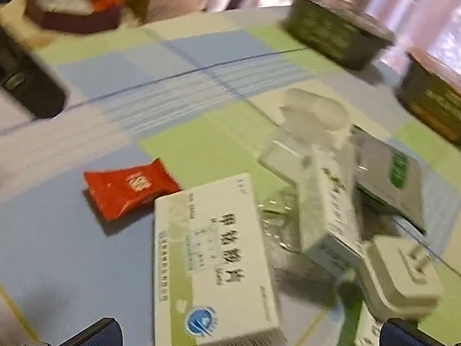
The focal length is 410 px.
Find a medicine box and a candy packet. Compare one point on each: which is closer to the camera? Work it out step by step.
Medicine box: at (210, 271), depth ≈ 23.7 cm
Candy packet: at (129, 188), depth ≈ 28.9 cm
Compare the depths: 23.7 < 28.9
Closer: medicine box
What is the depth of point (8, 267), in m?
0.228
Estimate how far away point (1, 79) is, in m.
0.106
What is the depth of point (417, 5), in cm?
133.7
